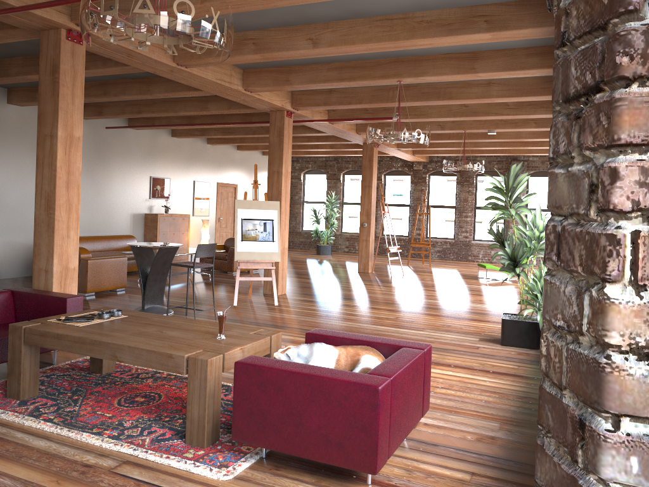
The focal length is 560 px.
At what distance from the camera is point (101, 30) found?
3.23 meters

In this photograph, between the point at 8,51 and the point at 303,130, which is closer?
the point at 8,51

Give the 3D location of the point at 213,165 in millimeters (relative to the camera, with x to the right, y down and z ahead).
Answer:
(-3095, -1438, 15624)

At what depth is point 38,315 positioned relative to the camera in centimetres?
509

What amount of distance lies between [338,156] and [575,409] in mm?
18339

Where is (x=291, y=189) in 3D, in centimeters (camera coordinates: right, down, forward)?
(-114, -99, 1969)

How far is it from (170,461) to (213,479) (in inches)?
12.1

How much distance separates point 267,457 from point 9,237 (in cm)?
877

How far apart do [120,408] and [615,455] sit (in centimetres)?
386

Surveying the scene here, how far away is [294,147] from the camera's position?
1585cm

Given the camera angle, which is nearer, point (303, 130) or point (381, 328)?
point (381, 328)

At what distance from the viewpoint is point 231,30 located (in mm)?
3063

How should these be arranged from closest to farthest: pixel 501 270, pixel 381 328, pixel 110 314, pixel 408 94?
1. pixel 110 314
2. pixel 501 270
3. pixel 381 328
4. pixel 408 94

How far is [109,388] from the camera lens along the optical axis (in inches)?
170

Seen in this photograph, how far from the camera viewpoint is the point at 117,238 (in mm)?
12073

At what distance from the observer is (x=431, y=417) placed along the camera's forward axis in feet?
13.2

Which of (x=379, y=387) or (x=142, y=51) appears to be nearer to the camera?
(x=379, y=387)

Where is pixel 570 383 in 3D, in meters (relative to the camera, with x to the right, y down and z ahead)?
(0.32, 0.22, 0.73)

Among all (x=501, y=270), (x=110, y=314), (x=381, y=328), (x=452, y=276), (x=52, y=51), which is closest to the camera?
(x=110, y=314)

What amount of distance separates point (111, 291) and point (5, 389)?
5.03 meters

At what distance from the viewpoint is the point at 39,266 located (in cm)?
541

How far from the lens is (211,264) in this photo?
281 inches
